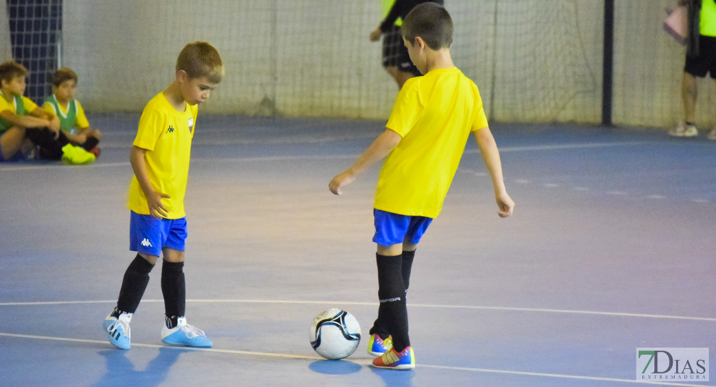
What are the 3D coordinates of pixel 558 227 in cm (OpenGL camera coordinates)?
(128, -22, -1333)

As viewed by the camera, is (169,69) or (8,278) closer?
(8,278)

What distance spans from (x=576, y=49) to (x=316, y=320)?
19839 millimetres

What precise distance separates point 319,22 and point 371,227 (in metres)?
16.8

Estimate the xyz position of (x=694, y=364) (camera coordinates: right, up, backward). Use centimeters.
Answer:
(121, -62, -755)

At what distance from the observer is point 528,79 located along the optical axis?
27812 mm

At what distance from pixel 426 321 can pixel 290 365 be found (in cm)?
137

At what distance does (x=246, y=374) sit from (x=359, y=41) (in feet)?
72.5

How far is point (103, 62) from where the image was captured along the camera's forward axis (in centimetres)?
3186

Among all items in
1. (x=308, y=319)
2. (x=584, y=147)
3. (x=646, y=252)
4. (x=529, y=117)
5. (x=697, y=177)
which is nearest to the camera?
(x=308, y=319)

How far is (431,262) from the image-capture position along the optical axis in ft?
36.6

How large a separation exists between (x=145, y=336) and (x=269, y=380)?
4.41 feet

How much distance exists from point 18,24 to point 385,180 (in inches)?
742

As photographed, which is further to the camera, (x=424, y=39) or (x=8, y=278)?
(x=8, y=278)

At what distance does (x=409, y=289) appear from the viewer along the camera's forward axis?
392 inches

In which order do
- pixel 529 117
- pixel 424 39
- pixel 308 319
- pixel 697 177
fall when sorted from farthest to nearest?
pixel 529 117, pixel 697 177, pixel 308 319, pixel 424 39

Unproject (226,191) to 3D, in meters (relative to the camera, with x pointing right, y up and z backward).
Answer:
(-1.02, 0.02, -16.22)

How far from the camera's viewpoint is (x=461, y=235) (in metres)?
12.7

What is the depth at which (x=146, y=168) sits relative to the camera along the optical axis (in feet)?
26.1

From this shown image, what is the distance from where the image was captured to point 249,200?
15406 mm

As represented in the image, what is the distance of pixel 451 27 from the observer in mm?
7457

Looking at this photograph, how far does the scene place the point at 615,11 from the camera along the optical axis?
1044 inches

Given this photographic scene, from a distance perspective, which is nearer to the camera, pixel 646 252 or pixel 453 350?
pixel 453 350
